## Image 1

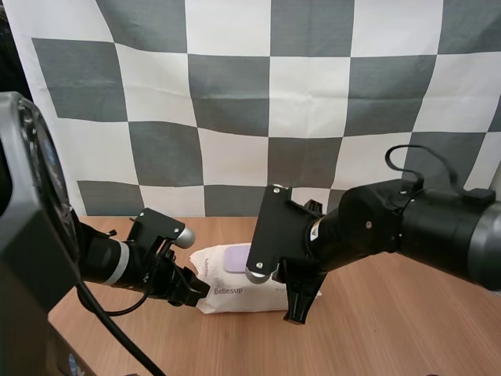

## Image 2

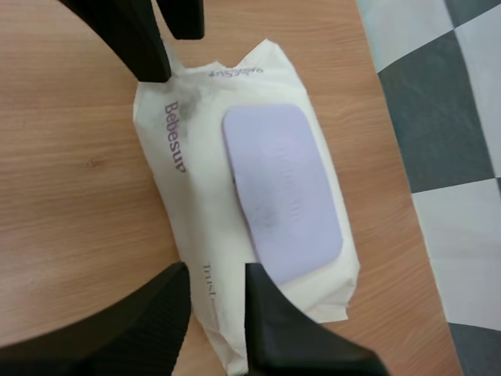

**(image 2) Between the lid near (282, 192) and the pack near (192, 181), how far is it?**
around 56 mm

